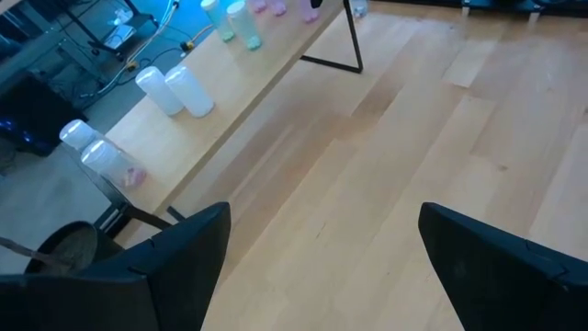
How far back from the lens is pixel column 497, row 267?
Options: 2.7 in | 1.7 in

2.7 in

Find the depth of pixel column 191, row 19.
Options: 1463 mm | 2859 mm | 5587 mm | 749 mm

2859 mm

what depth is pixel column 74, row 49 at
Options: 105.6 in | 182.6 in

105.6 in

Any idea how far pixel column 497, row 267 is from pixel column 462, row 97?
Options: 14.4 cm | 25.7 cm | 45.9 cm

45.9 cm

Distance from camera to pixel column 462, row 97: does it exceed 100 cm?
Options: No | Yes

No

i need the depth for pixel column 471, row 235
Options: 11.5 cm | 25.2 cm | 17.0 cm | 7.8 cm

7.8 cm

